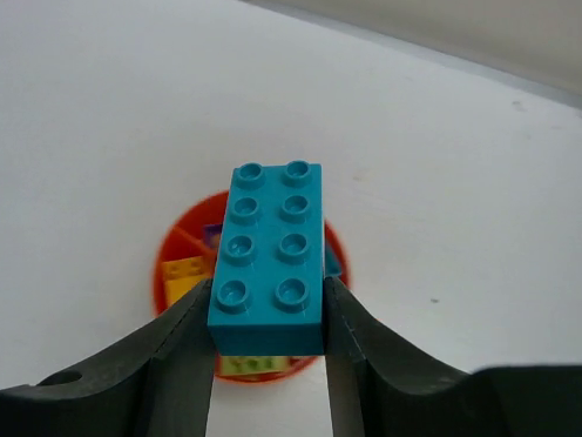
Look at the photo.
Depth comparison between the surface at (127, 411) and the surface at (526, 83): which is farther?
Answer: the surface at (526, 83)
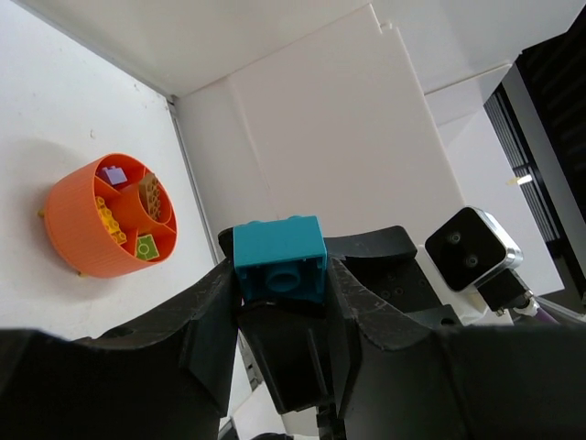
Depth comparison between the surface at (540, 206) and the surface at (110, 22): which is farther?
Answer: the surface at (540, 206)
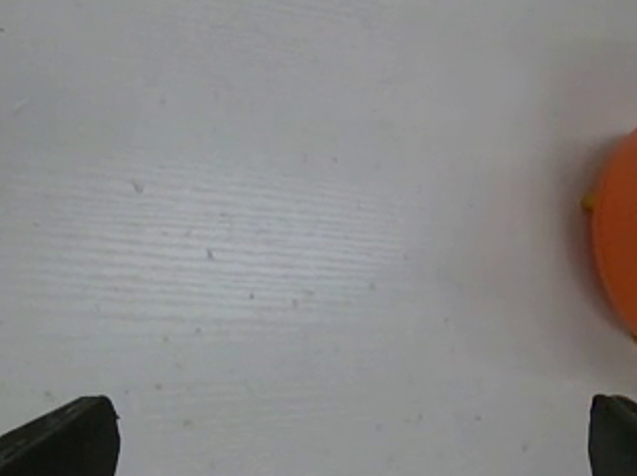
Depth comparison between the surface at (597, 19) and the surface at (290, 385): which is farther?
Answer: the surface at (597, 19)
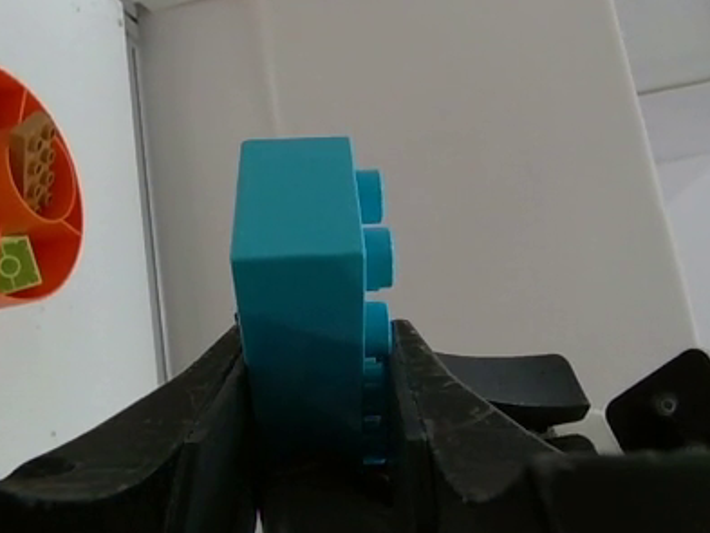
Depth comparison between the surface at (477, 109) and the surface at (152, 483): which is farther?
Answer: the surface at (477, 109)
